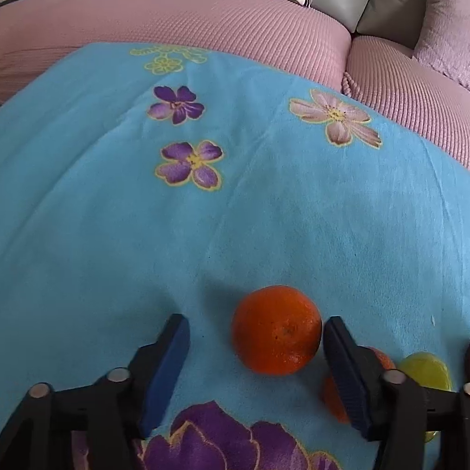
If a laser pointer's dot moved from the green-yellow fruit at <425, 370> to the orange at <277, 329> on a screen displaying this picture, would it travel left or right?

left

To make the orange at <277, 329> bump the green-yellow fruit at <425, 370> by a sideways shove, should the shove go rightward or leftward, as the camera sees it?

rightward

